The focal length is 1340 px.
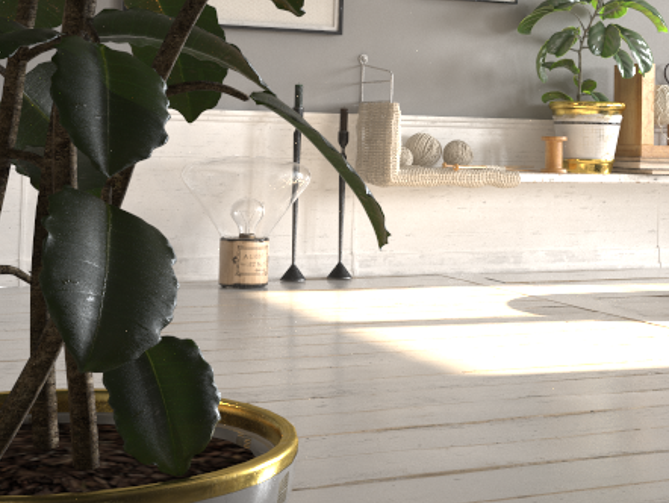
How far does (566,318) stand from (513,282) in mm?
944

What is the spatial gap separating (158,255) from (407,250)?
169 inches

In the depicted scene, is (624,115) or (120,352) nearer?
(120,352)

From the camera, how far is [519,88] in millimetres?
5235

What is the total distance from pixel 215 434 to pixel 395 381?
175 centimetres

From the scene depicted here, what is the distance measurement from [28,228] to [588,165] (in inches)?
80.3

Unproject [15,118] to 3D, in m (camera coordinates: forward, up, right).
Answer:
(1.03, 0.10, -0.24)

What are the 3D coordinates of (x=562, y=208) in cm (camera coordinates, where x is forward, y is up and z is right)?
(535, 17, 91)

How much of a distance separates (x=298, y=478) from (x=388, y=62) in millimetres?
3118

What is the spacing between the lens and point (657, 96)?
5179 mm

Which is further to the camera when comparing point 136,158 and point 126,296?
point 136,158

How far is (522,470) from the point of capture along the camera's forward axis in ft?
7.03

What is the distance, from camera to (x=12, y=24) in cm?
91

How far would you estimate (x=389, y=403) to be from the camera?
2.66m

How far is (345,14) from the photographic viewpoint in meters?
4.94

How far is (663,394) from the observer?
2.76 m

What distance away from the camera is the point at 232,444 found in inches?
43.9

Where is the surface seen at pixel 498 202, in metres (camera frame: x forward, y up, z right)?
(5.24, 0.19, 0.64)

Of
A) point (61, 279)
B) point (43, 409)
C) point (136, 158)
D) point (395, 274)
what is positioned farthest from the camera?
point (395, 274)

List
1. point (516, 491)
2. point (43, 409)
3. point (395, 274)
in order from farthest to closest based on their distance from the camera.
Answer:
point (395, 274) → point (516, 491) → point (43, 409)

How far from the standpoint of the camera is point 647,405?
2646 mm

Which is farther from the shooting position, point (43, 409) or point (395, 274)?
point (395, 274)

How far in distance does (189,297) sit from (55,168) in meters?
3.35
